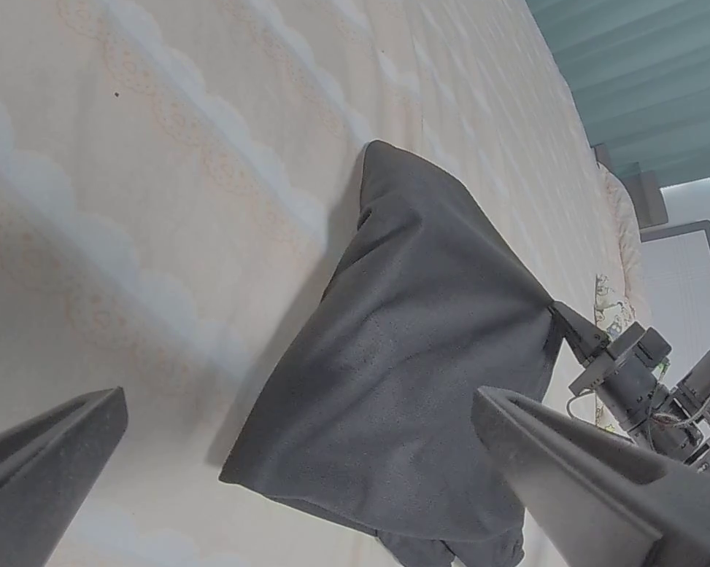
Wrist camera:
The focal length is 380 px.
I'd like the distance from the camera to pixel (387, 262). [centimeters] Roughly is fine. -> Around 16 cm
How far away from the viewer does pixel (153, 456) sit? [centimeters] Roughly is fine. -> Around 11 cm
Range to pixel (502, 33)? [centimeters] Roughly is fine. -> Around 57 cm
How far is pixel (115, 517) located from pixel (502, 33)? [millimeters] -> Around 779 mm
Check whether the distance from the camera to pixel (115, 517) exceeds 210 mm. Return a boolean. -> False
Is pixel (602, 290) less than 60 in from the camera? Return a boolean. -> True
